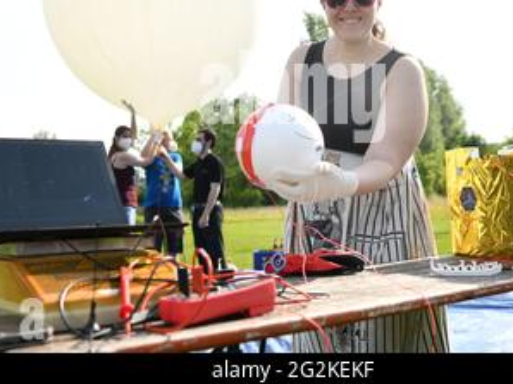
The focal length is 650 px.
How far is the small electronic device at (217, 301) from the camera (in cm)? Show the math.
Edges: (158, 316), (276, 293)
Real size ≈ 20.8 cm
Size in the image = √((276 − 158)² + (316 − 293)²) = 120 px
Depth = focal length × real size ÷ size in the image = 650 × 20.8 ÷ 120 = 112.7 cm
